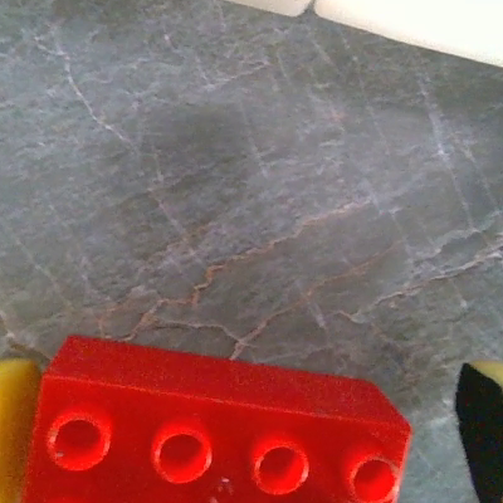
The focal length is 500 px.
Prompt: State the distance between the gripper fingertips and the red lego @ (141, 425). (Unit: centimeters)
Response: 2

